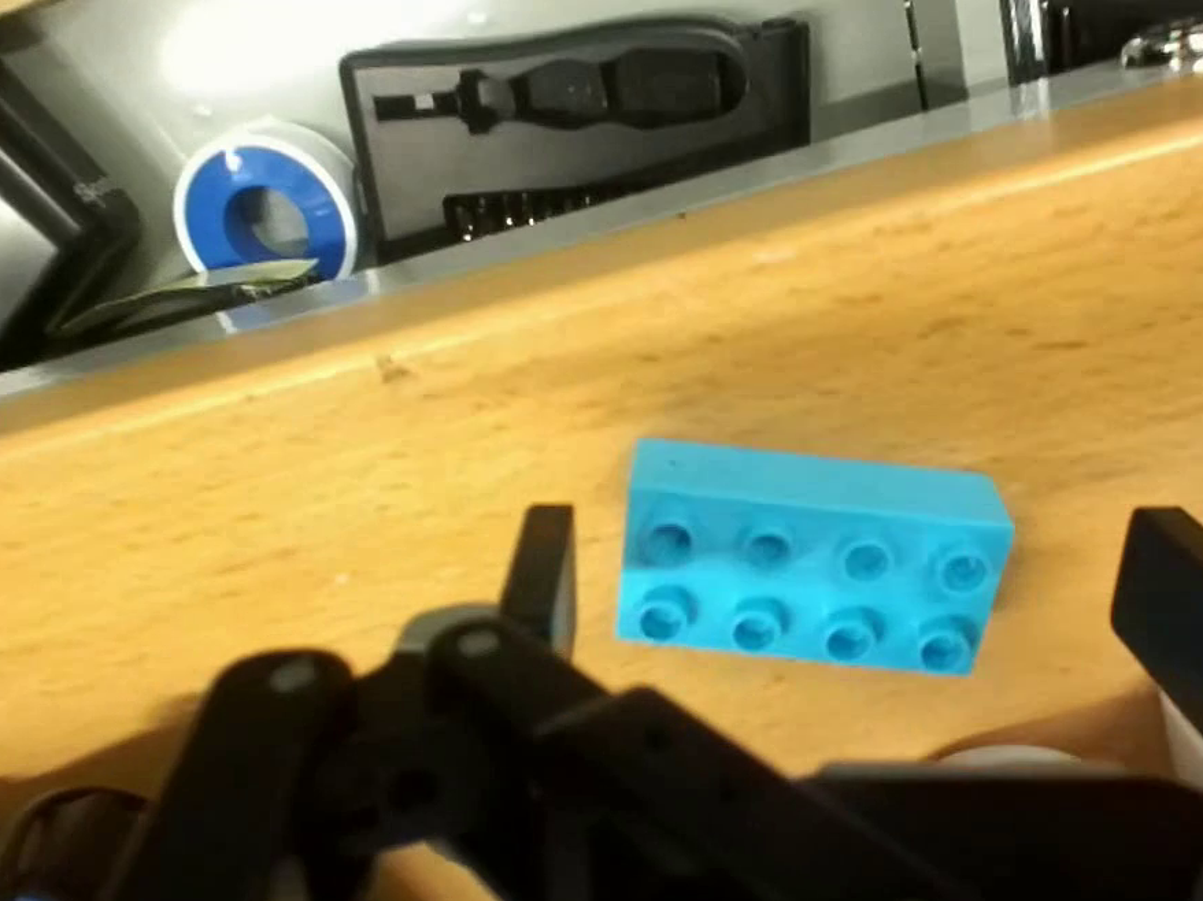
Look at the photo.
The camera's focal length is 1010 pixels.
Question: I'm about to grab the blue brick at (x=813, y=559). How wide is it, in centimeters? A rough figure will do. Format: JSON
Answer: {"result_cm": 4}

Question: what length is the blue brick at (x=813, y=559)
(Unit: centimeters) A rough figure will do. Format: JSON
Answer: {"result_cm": 7}

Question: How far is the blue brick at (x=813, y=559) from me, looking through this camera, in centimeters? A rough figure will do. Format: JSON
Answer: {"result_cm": 18}

